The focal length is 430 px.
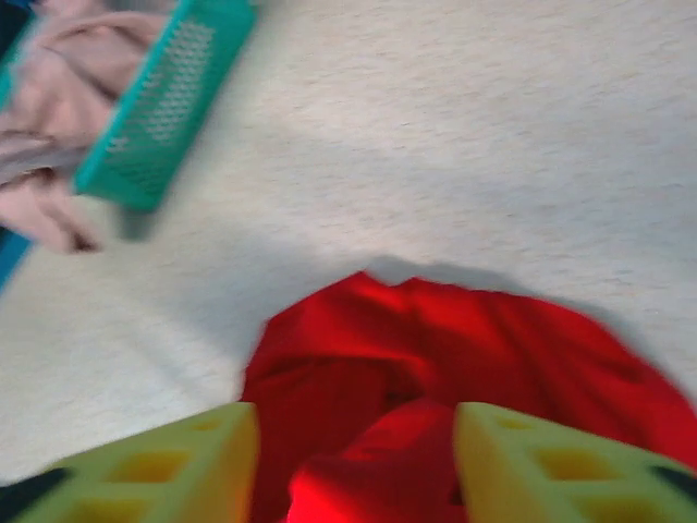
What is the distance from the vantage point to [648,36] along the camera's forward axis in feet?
1.096

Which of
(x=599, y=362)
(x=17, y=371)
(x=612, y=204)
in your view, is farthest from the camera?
(x=17, y=371)

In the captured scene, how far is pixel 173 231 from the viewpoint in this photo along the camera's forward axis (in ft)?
1.478

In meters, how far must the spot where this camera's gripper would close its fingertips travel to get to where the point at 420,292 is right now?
0.201

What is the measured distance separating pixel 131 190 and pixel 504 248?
360 mm

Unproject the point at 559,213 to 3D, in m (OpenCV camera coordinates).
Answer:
(0.153, -0.039, 0.311)

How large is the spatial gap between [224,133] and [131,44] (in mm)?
137

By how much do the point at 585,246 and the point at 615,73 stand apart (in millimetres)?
151

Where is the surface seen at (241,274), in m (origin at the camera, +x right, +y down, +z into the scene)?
(-0.101, 0.008, 0.398)

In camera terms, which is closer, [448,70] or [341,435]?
[341,435]

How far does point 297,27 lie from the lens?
19.46 inches

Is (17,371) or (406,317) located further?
(17,371)

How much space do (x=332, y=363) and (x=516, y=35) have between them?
0.330 m

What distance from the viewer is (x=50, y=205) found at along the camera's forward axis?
1.223ft

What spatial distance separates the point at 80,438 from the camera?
0.399 meters

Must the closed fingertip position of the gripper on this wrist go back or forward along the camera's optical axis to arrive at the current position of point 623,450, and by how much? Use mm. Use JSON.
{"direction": "back", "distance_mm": 25}

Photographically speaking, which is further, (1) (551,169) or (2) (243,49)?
(2) (243,49)

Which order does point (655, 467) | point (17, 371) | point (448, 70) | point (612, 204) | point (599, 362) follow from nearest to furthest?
1. point (655, 467)
2. point (599, 362)
3. point (612, 204)
4. point (448, 70)
5. point (17, 371)

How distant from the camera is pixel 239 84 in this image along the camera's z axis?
1.629 ft

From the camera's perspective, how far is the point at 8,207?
15.19 inches

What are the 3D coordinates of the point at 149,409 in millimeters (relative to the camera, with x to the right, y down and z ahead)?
(-181, 129, 382)

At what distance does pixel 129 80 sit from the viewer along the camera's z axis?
18.57 inches

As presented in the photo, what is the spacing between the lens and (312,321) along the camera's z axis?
29.9 centimetres

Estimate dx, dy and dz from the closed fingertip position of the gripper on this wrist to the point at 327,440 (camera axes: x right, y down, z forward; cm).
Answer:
(-1.6, 7.5, 17.4)

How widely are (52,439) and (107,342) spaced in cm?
10.3

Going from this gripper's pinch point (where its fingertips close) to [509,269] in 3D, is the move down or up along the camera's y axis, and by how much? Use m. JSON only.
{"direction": "up", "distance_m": 0.032}

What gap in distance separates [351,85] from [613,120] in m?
0.239
